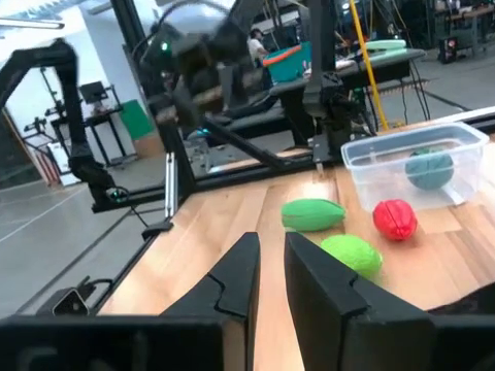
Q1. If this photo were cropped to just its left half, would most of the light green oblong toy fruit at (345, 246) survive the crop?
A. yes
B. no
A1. B. no

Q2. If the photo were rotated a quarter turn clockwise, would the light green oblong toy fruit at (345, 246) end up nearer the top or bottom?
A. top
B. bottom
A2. B. bottom

